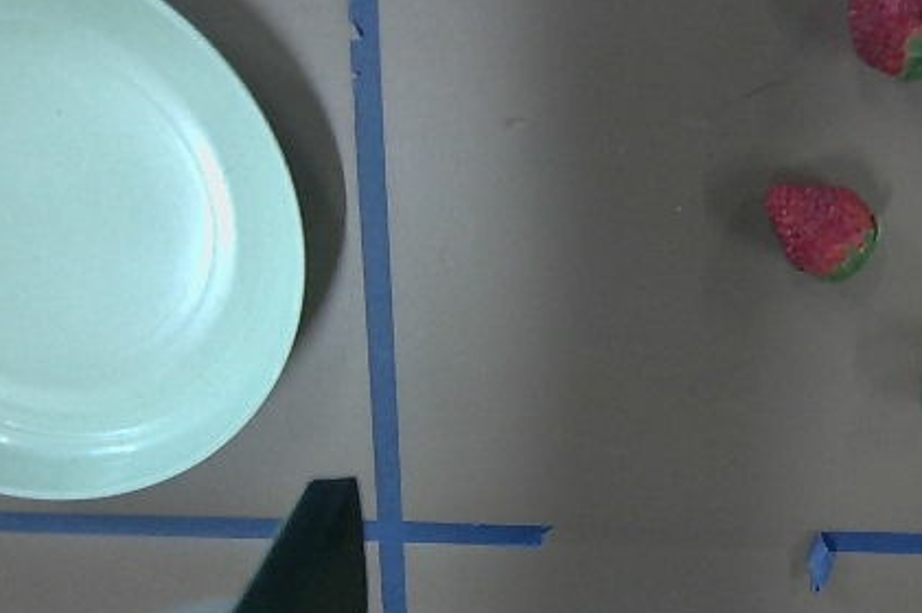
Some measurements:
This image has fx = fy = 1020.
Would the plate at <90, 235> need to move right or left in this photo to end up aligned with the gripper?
Right
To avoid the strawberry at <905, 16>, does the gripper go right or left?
Left
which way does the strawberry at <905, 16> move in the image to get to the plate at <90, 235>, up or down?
Down
